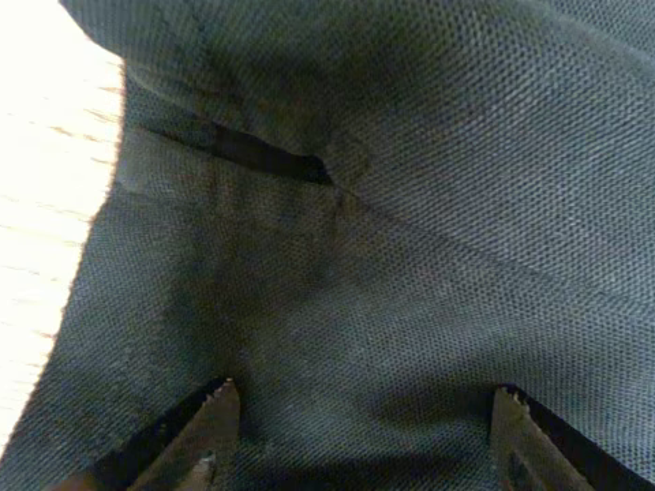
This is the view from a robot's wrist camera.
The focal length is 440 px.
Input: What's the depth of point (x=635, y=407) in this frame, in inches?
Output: 3.5 inches
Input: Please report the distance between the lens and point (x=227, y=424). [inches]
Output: 3.6 inches
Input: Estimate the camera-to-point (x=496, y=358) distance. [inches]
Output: 3.6 inches
